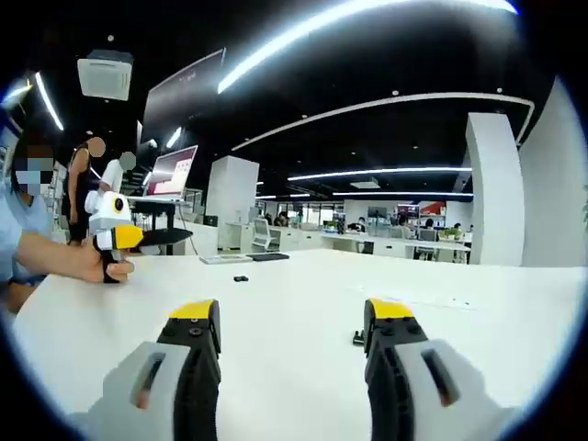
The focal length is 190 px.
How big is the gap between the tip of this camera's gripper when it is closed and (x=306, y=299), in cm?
20.9

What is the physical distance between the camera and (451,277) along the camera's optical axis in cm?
41.0

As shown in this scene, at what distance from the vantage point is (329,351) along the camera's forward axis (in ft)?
0.540

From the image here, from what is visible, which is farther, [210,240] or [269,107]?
[269,107]

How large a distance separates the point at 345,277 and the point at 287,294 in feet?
0.661

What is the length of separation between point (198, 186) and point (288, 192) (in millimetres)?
2662

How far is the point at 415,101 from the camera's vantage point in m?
2.022

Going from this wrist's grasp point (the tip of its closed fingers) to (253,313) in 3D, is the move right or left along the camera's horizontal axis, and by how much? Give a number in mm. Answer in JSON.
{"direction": "left", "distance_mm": 67}

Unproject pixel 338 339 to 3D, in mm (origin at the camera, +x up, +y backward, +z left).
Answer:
(-139, -188, -52)

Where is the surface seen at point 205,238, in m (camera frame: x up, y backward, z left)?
(-0.203, -1.872, 0.918)

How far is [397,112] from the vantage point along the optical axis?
7.955 ft

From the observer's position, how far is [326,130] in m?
3.493

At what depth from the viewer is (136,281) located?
25.5cm

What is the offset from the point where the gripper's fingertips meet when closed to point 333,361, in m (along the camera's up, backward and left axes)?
(-0.082, -0.019, -0.028)

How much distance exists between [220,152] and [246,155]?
2.376 feet

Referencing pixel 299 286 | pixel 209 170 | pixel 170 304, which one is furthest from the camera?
pixel 209 170

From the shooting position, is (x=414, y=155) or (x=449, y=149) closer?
(x=449, y=149)

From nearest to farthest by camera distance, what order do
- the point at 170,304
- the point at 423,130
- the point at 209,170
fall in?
the point at 170,304 → the point at 423,130 → the point at 209,170

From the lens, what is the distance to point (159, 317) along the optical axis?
0.576 feet

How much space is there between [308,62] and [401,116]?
5.788ft

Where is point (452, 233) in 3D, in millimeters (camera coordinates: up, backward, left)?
(-385, -3746, -4124)

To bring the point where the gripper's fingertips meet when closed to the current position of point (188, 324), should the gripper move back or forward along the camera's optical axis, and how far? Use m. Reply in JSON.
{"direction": "back", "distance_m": 0.053}

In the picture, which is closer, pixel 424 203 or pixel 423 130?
pixel 423 130

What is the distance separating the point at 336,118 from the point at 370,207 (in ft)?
9.035

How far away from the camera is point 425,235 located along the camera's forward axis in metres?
3.611

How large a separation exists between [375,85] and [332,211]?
330.7 centimetres

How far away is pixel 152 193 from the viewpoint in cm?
74.0
